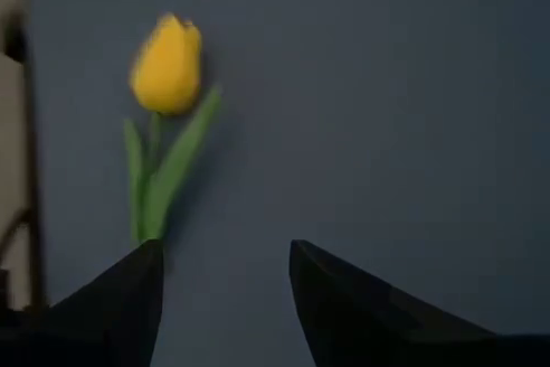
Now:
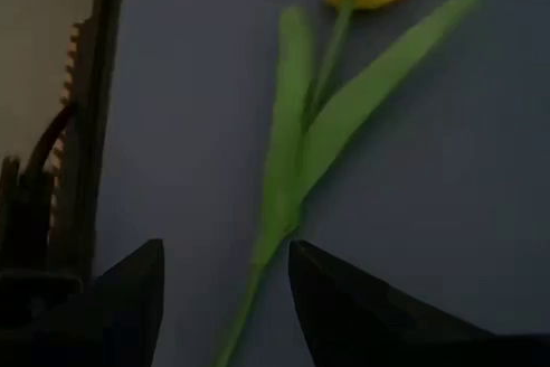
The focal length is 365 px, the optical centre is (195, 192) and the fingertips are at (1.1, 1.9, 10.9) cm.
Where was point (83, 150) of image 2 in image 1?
[31, 235]
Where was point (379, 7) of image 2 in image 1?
[181, 114]
